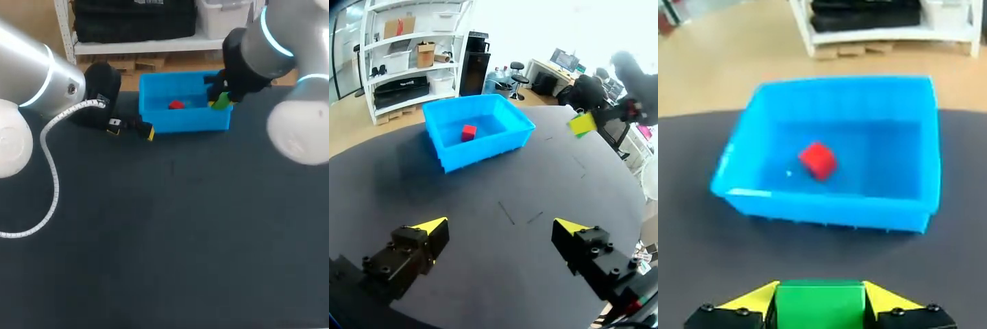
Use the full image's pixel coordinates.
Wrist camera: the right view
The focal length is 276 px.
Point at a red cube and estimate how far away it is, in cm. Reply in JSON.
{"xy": [816, 161], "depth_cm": 30.9}
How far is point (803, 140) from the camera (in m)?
0.369
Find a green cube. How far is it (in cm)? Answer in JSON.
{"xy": [819, 325], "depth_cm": 9.4}
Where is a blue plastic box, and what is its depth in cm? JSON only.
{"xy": [819, 207], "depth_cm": 25.4}
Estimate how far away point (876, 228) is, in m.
0.286
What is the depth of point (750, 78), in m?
1.761
